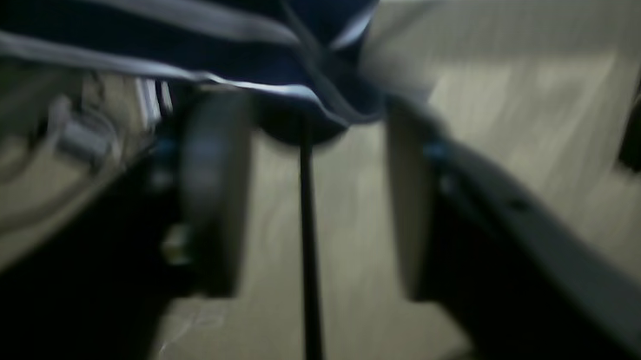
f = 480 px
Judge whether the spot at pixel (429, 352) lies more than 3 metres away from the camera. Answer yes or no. no
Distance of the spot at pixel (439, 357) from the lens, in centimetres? 127.4 centimetres
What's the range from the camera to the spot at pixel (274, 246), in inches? 41.6 inches
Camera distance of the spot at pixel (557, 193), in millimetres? 1042 millimetres
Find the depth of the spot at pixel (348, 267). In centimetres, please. 112.2 centimetres
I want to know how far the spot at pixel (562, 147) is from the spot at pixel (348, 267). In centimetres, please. 52.9 centimetres
